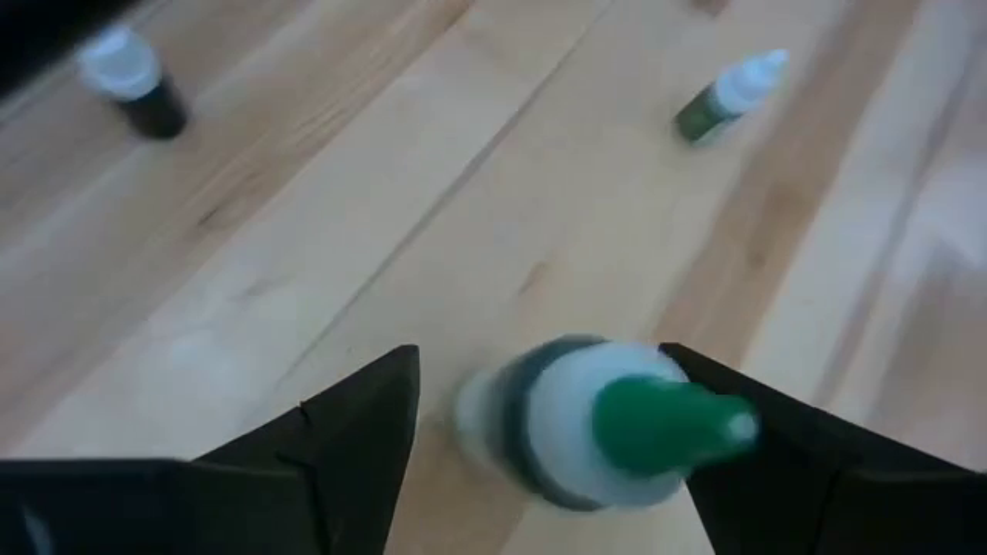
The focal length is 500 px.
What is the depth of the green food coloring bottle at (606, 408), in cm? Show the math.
Real size ≈ 2.7 cm
Edges: (606, 341), (606, 506)
Size in the image = 506 - 341 = 165 px
Distance = focal length × real size / size in the image = 500 × 2.7 / 165 = 8.2 cm
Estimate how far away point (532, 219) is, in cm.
19.3
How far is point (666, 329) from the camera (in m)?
0.196
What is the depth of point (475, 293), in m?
0.181
